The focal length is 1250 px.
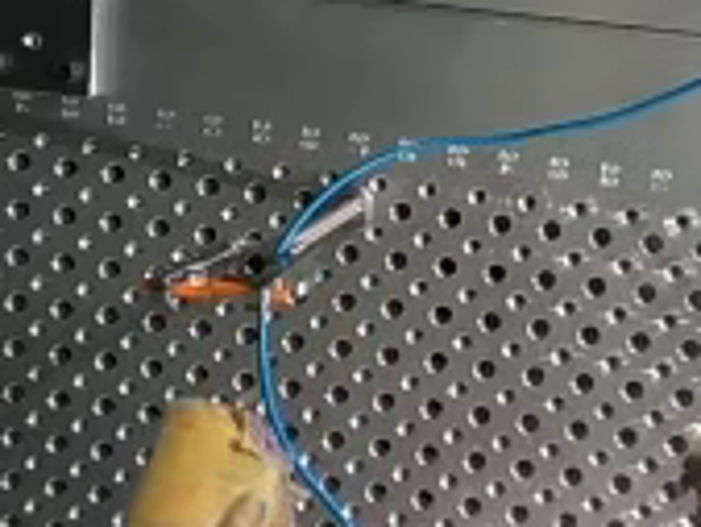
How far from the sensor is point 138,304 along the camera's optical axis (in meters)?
0.53

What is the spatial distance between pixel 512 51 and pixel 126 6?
0.15 metres

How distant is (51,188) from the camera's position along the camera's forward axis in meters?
0.53

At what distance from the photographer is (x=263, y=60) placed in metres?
0.50

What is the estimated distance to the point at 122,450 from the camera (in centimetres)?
54.6

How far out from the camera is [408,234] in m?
0.50

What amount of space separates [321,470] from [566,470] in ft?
0.34

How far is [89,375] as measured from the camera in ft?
1.78

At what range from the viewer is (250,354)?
52.2 centimetres

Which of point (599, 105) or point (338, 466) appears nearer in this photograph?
point (599, 105)

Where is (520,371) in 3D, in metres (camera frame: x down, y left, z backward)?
(0.043, -0.068, -0.497)

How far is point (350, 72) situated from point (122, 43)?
0.09 m

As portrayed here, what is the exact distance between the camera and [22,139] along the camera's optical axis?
20.77 inches

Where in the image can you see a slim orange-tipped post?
(221, 288)

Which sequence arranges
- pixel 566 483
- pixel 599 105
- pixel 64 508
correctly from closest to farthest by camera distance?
pixel 599 105, pixel 566 483, pixel 64 508

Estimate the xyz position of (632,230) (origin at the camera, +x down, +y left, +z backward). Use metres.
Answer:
(-0.013, -0.109, -0.475)

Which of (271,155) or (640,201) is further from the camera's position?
(271,155)

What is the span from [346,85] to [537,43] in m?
0.08
